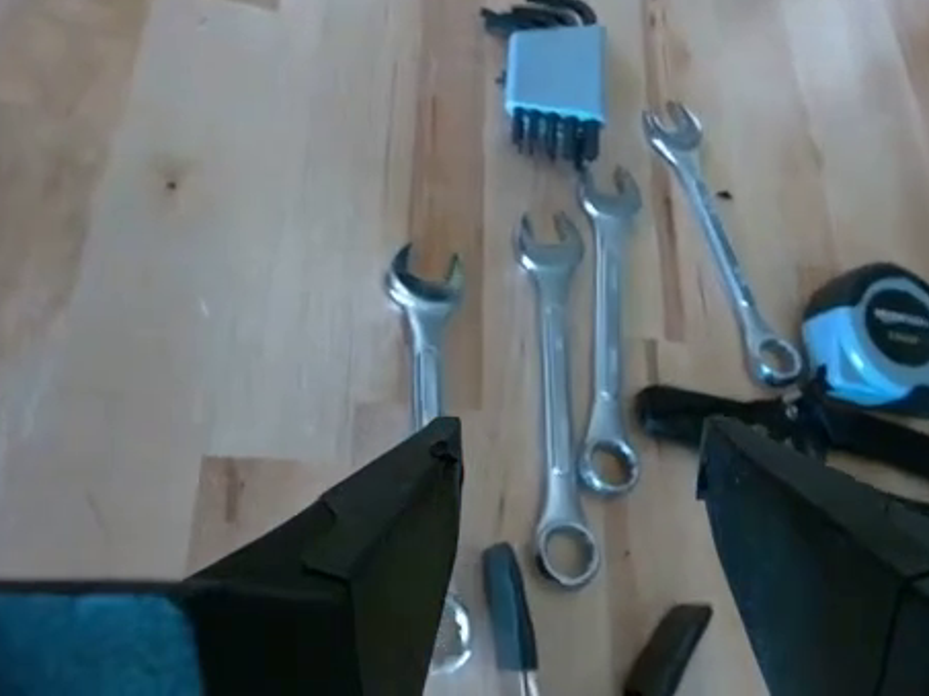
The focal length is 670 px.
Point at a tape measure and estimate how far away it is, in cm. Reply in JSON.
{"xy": [884, 343], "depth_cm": 26.7}
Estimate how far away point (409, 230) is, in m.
0.250
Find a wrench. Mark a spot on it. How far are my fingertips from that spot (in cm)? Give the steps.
Where the fingertips would meet: pixel (593, 448), depth ~ 11.0 cm
Wrench: pixel (675, 140), depth ~ 30.9 cm
Ahead = object depth - fingertip depth = 30.9 - 11.0 = 19.9 cm
Right of the fingertips ~ 5.7 cm
Down from the fingertips ~ -10.8 cm
Total distance = sqrt(ahead**2 + right**2 + down**2) = sqrt(19.9**2 + 5.7**2 + (-10.8)**2) = 23.3 cm
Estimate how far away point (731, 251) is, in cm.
29.3
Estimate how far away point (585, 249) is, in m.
0.273
